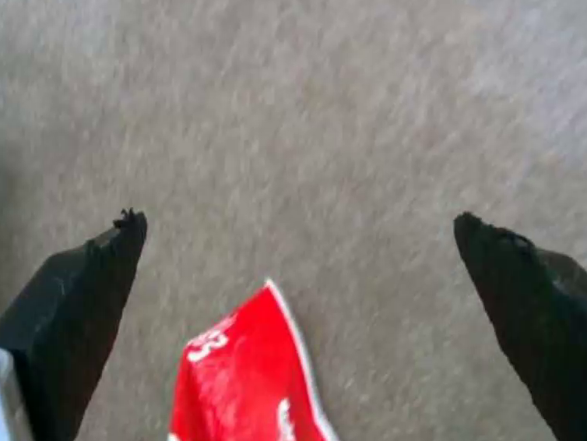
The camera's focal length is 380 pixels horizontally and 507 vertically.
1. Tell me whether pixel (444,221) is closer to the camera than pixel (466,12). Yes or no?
yes
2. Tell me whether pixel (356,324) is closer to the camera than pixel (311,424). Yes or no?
no
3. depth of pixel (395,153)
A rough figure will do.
25 centimetres
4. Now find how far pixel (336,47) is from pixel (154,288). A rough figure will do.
18 centimetres
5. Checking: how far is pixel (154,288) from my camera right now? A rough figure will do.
24 centimetres
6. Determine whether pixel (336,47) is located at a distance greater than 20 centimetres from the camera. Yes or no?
yes
